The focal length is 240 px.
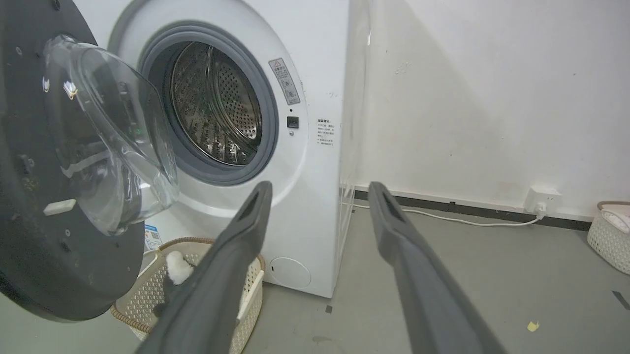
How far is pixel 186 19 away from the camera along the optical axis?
1.414ft

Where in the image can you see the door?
(29, 217)

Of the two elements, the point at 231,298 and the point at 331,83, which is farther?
the point at 331,83

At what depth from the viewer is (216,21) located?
0.416 meters

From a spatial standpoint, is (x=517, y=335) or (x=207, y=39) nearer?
(x=207, y=39)

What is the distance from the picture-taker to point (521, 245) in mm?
810

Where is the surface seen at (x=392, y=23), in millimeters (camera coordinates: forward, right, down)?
(766, 254, -484)

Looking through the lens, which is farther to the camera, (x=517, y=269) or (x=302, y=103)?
(x=517, y=269)

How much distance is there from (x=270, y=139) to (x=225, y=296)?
1.432 ft

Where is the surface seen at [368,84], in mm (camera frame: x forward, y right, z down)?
(863, 197, -323)

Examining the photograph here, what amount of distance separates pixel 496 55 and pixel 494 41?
41mm

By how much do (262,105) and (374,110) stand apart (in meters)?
0.558

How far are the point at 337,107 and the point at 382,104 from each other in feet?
1.786

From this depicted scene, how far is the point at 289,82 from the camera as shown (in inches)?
16.69

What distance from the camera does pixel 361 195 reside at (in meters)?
1.055

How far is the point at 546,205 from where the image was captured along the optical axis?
0.826m

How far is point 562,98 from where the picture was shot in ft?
2.363

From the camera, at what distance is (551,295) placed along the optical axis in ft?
2.085
